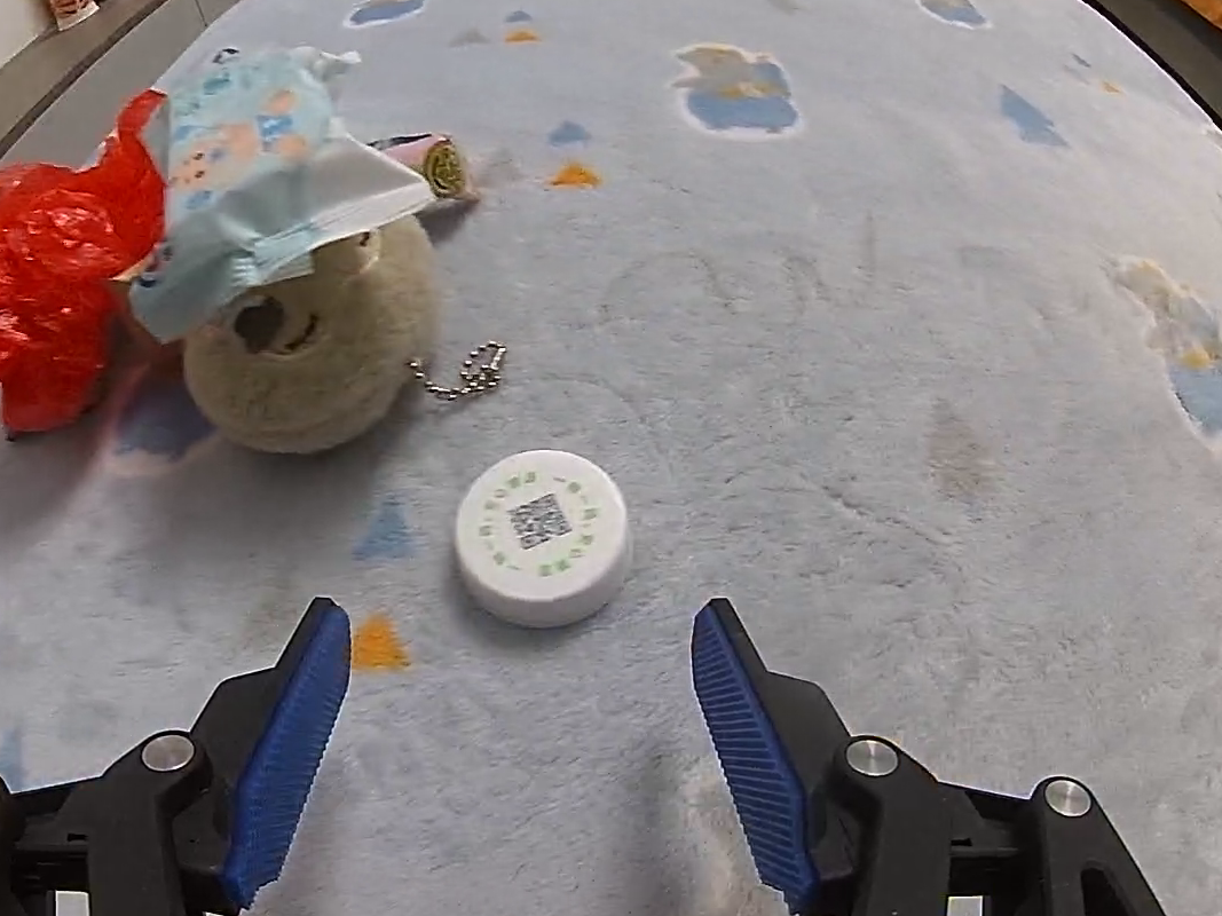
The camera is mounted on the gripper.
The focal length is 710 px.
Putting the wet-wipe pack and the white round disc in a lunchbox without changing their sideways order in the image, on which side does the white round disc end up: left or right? right
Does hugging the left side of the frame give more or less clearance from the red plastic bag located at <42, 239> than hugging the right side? less
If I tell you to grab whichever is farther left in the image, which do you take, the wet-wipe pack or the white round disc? the wet-wipe pack
